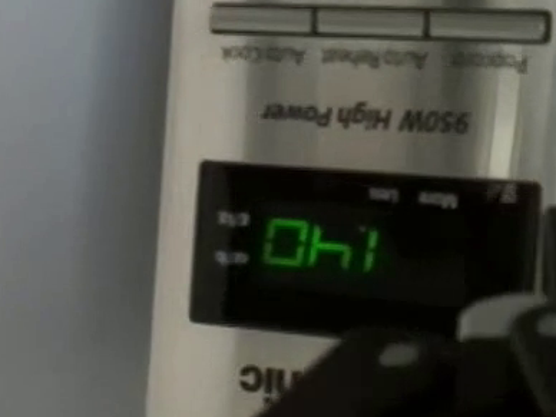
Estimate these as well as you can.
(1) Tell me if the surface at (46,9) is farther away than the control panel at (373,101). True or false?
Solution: True.
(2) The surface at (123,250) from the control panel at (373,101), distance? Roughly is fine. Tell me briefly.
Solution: Somewhere around 10cm.
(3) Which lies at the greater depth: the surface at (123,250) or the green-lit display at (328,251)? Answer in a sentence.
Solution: The surface at (123,250) is further away.
